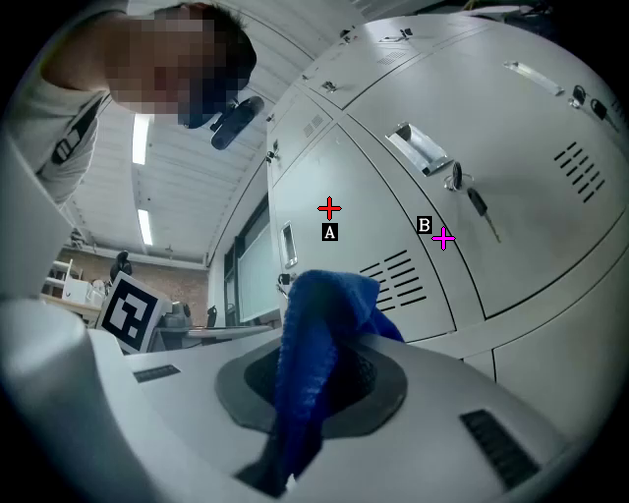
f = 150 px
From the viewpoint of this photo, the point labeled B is 131 mm away.
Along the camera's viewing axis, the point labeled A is 259 mm out.
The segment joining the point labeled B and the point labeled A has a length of 181 mm.
